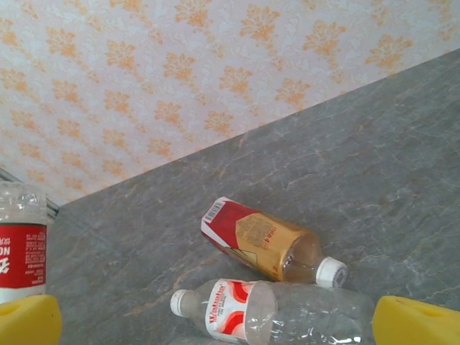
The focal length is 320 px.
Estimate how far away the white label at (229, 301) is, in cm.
31.5
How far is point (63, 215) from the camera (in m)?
0.803
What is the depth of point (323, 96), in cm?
51.5
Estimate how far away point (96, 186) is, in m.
0.783
